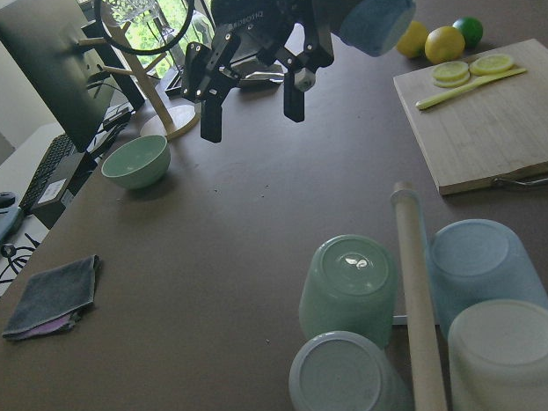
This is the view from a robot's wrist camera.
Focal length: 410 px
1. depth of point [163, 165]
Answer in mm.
751 millimeters.
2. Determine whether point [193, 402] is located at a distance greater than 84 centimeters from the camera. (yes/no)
No.
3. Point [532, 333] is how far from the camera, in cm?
20.2 centimeters.
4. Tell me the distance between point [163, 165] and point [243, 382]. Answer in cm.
45.7 centimeters.
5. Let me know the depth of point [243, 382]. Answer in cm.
41.3 centimeters.
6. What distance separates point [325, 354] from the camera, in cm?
22.8 centimeters.
